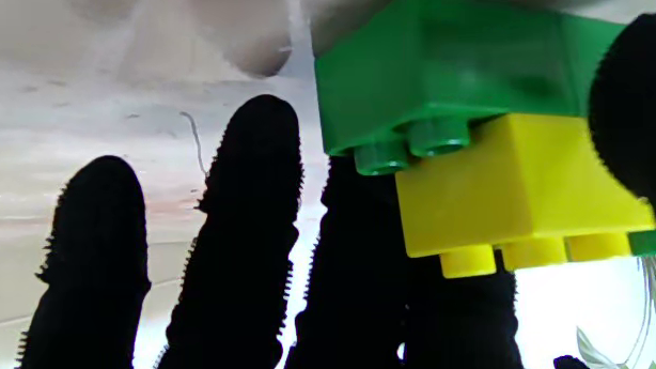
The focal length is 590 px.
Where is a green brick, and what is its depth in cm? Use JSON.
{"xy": [454, 60], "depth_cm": 8.7}
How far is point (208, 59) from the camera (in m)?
0.113
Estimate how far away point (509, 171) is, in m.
0.088
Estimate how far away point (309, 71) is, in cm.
12.3
